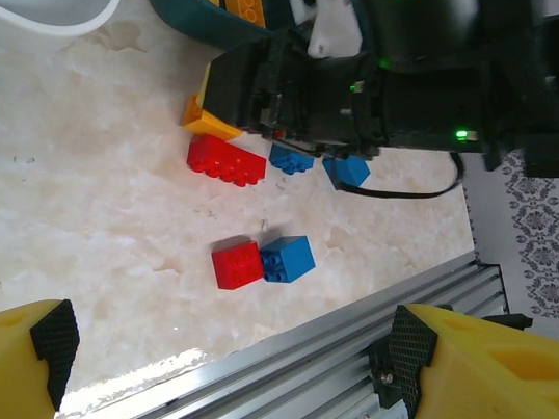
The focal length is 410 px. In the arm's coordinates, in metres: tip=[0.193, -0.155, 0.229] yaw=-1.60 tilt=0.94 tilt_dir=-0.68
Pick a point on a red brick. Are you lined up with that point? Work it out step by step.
Red brick: pixel (225, 159)
Where the gripper would land if lowered straight down: (16, 290)
Gap right in the picture ≈ 0.141 m
Gap up in the picture ≈ 0.104 m
Picture right, in the arm's axes = (cos(yaw), sin(yaw)) = (cos(-1.60), sin(-1.60)) = (-0.029, -1.000)
Picture up, in the arm's axes = (-sin(yaw), cos(yaw)) = (1.000, -0.029)
Move = gap right · picture right + gap up · picture up = 0.141 · (-0.029, -1.000) + 0.104 · (1.000, -0.029) = (0.100, -0.144) m
Goal = tip + move = (0.193, -0.155) + (0.100, -0.144) = (0.293, -0.299) m
Distance to move = √(0.100² + (-0.144)²) = 0.175 m
Lined up (within 0.02 m)? 0.175 ≥ 0.02, so no
